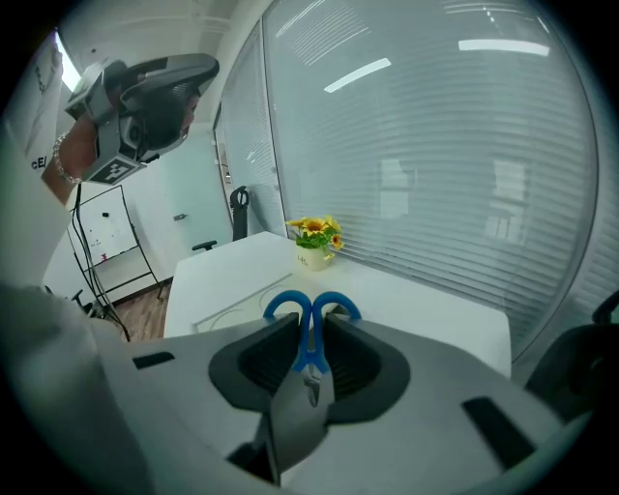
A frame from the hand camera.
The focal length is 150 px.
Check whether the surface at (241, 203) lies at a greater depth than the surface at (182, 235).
no
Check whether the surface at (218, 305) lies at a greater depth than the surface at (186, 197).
no
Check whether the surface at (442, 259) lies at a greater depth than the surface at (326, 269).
no
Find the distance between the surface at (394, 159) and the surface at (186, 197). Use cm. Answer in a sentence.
The distance of the surface at (394, 159) from the surface at (186, 197) is about 251.8 cm.
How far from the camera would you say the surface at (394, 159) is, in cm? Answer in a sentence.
The camera sees the surface at (394, 159) at a depth of 30.0 cm.
